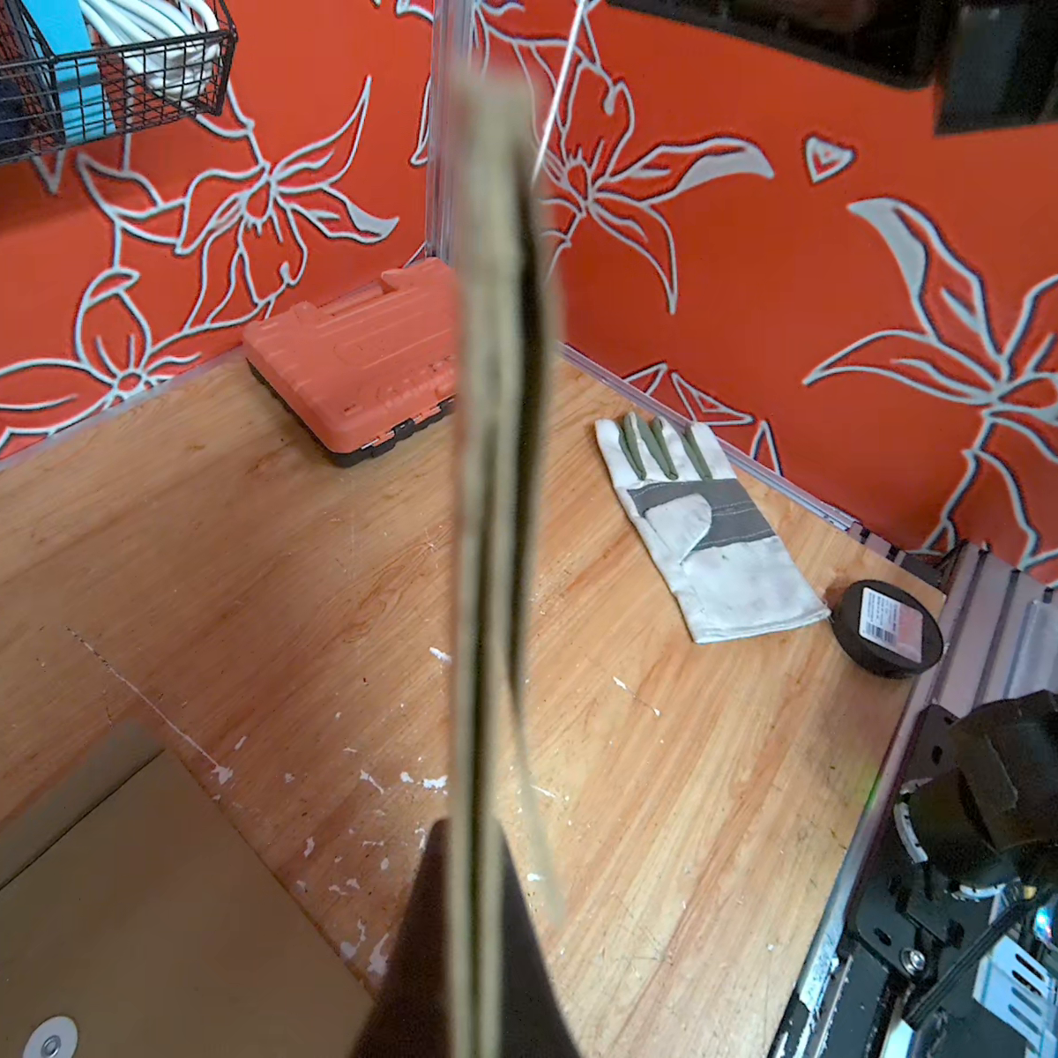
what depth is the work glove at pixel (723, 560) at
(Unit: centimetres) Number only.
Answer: 55.2
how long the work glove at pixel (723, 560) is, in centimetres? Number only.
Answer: 25.1
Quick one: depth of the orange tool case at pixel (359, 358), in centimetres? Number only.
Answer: 60.5
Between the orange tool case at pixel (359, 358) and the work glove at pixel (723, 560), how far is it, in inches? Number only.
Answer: 15.7
